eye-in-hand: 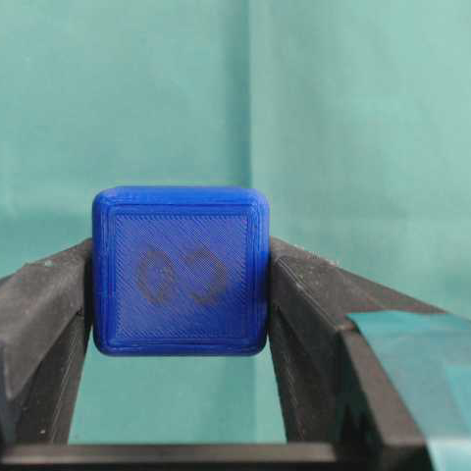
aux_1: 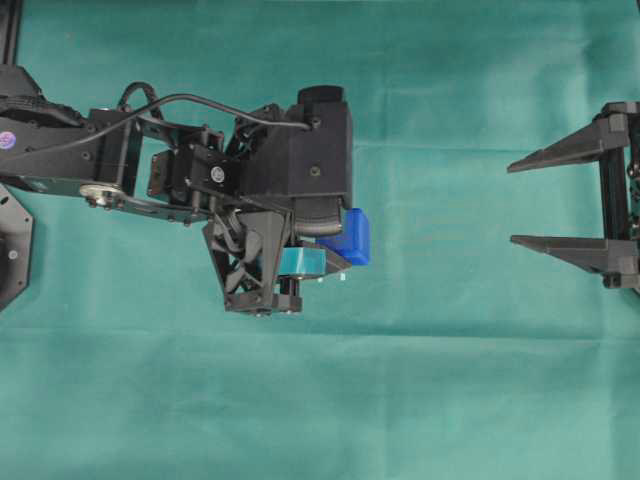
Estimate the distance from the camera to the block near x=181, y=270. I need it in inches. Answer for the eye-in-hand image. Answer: 5.7 in
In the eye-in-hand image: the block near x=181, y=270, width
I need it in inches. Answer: 1.6 in
